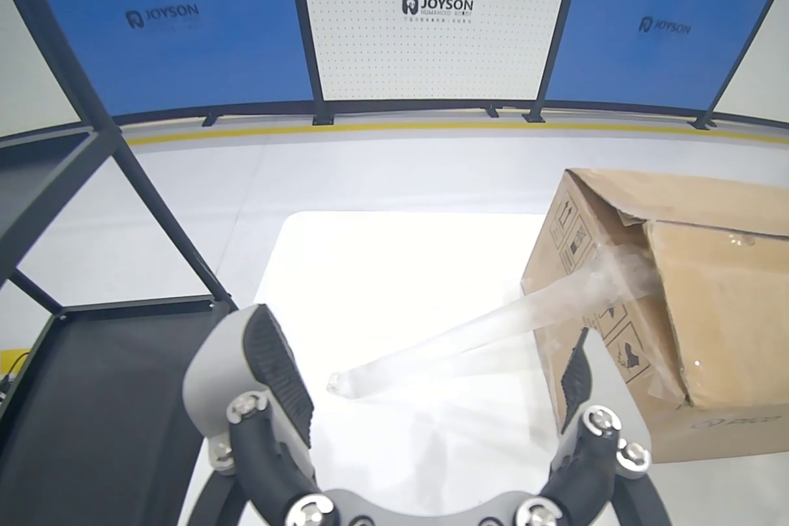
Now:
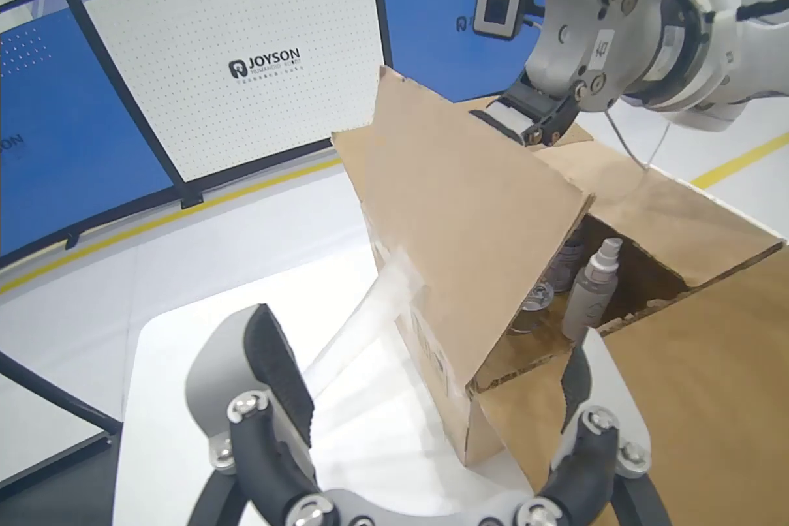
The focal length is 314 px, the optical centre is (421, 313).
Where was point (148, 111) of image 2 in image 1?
[315, 22]
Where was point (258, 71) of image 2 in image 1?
[428, 13]
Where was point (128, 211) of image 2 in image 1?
[265, 111]
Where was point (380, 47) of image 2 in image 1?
[554, 23]
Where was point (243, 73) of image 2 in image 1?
[413, 11]
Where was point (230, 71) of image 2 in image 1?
[402, 5]
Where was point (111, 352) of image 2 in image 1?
[216, 231]
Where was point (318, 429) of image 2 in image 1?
[427, 370]
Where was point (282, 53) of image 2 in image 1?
[457, 2]
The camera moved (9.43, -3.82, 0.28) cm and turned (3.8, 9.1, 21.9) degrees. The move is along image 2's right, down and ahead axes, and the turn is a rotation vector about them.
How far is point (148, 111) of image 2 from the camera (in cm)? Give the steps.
In image 1: (315, 22)
Lens distortion: too large to triangulate
Estimated depth: about 161.9 cm
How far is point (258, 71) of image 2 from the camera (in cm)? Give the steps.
In image 1: (428, 13)
Lens distortion: too large to triangulate
Estimated depth: about 169.3 cm
